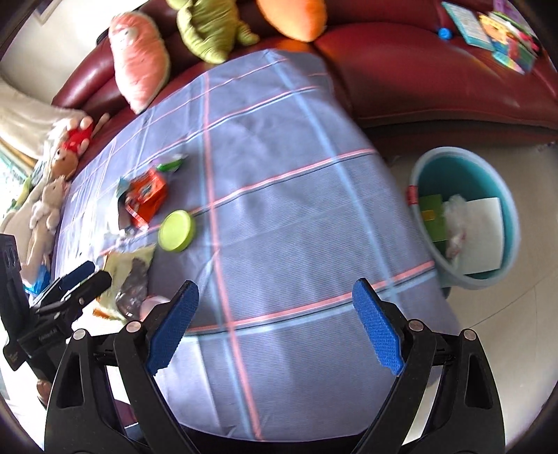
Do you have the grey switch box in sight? no
